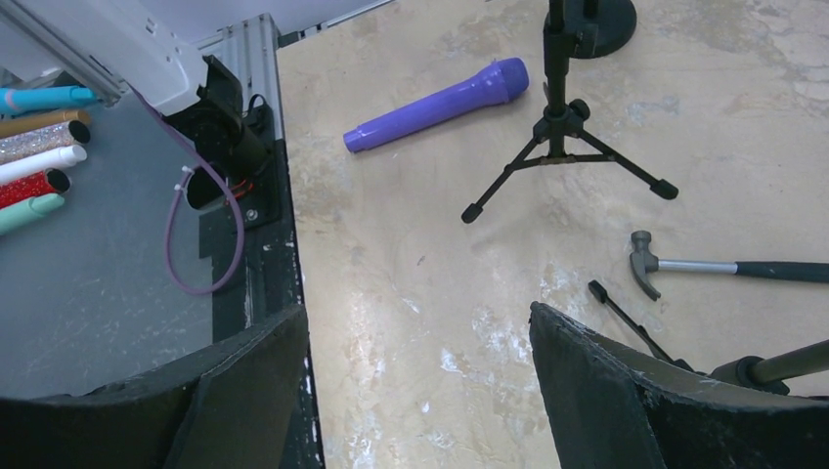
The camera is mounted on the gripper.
**Where's the purple microphone @ [496, 85] relative to the claw, left or right?
[A] left [B] right**
[B] right

**What's the camera depth reading for the hammer @ [778, 271]?
[A] 36.1 cm [B] 20.1 cm**
[A] 36.1 cm

**How far to go forward till I'm level with the purple microphone @ [496, 85]?
[A] 38.2 cm [B] 76.6 cm**
[A] 38.2 cm

**Right or left: which way to slide the gripper toward the hammer @ [778, 271]?
[A] left [B] right**
[B] right

